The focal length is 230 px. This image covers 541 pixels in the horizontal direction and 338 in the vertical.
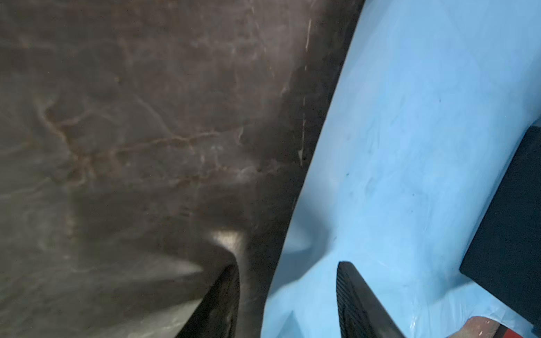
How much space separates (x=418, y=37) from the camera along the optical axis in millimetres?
81

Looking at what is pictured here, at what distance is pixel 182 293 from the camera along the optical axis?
9.2cm

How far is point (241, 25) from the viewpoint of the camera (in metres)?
0.067

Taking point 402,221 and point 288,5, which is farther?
point 402,221

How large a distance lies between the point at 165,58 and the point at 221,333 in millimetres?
79

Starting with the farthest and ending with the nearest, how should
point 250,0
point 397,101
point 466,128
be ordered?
point 466,128 > point 397,101 > point 250,0

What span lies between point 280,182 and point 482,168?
0.151 m

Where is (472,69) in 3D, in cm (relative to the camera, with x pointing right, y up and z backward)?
(9.5, 4.4, -9.9)

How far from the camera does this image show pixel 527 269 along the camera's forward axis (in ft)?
0.524

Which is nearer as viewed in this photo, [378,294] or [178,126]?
[178,126]

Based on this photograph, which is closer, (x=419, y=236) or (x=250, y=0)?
(x=250, y=0)

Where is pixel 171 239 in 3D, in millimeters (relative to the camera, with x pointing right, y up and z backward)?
(-33, -22, -83)

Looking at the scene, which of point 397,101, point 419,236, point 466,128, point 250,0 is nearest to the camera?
point 250,0

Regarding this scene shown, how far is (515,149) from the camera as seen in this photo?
16.2cm

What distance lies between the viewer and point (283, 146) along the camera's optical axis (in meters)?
0.086

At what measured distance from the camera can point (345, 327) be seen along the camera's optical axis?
0.088m

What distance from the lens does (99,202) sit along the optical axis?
7.1 cm

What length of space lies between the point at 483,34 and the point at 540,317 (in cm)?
18.6

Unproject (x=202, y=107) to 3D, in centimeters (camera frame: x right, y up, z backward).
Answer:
(-2.0, 1.8, -7.1)

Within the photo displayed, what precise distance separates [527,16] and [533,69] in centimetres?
4.3

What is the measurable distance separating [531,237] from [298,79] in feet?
0.685

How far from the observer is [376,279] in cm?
13.4
